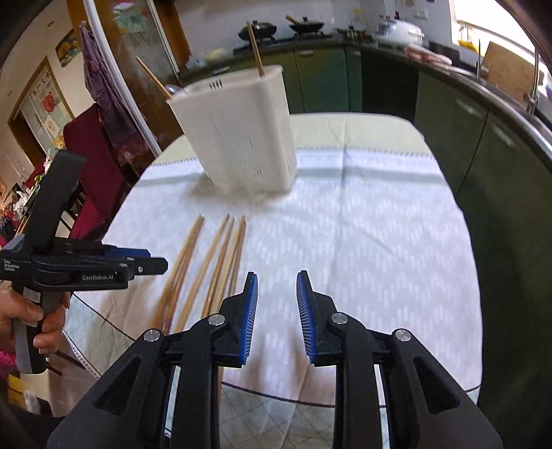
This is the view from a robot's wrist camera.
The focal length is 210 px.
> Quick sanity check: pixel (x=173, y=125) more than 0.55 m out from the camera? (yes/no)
Yes.
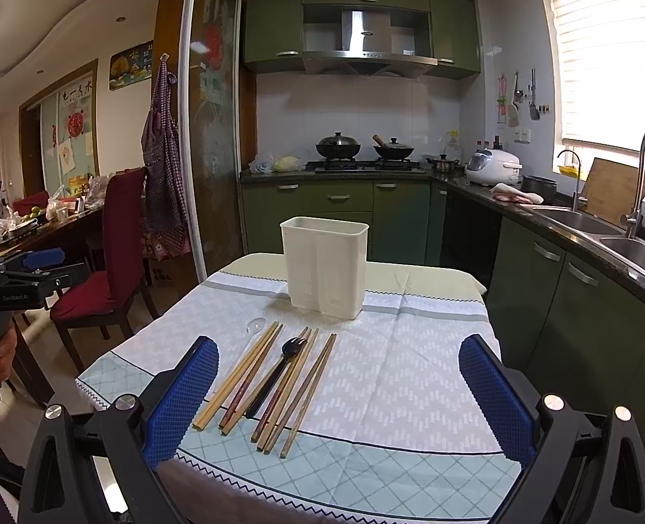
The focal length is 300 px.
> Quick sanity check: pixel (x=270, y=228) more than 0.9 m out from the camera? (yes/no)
Yes.
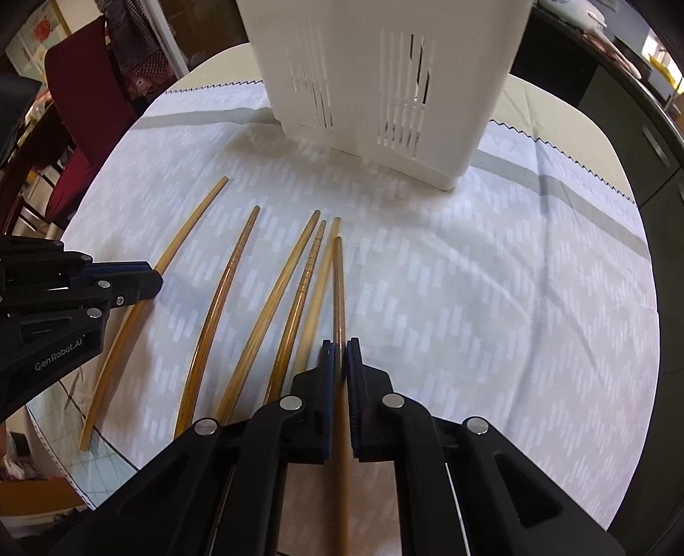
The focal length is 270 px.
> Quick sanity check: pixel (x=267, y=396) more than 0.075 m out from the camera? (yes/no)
Yes.
